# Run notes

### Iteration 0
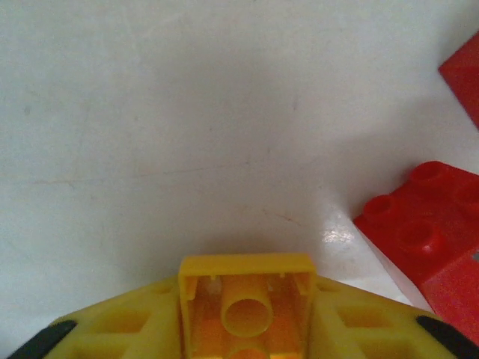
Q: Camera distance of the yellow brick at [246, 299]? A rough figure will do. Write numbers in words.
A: Eight centimetres
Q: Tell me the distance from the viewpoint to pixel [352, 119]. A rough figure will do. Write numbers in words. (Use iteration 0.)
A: Eight centimetres

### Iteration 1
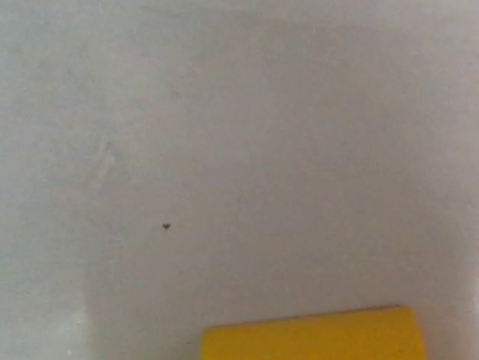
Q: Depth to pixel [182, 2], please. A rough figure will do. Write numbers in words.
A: Seven centimetres

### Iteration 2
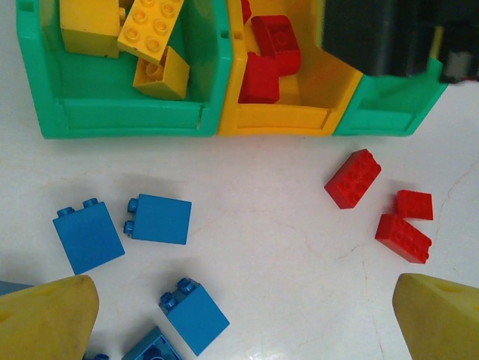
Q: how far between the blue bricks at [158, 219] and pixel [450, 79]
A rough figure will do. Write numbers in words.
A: Eighteen centimetres
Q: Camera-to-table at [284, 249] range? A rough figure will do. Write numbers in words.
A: Twenty-eight centimetres

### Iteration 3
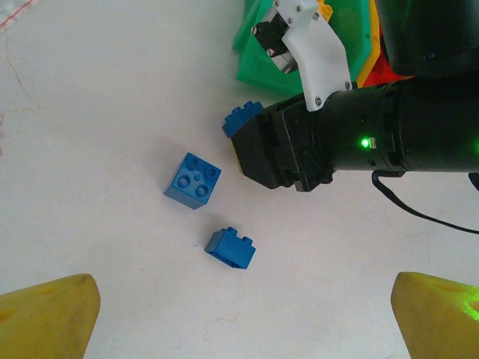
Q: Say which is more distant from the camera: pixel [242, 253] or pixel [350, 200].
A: Pixel [350, 200]

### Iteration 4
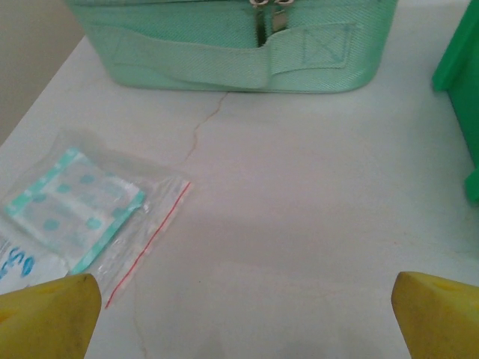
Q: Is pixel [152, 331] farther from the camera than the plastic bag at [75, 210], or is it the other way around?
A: The plastic bag at [75, 210]
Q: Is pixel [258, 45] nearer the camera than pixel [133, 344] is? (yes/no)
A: No
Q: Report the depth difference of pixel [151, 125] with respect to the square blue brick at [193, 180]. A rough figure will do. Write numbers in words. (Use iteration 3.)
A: Four centimetres
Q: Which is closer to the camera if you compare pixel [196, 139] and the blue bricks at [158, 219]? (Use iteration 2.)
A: The blue bricks at [158, 219]
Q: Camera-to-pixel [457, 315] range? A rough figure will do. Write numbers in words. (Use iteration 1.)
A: Eight centimetres
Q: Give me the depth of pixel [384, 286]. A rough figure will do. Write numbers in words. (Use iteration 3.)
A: Thirty-three centimetres
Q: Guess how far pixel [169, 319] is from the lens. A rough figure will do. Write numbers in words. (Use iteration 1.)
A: Nine centimetres
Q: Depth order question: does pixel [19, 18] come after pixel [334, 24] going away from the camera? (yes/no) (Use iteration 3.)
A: No
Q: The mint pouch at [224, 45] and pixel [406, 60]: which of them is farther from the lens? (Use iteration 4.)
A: Pixel [406, 60]
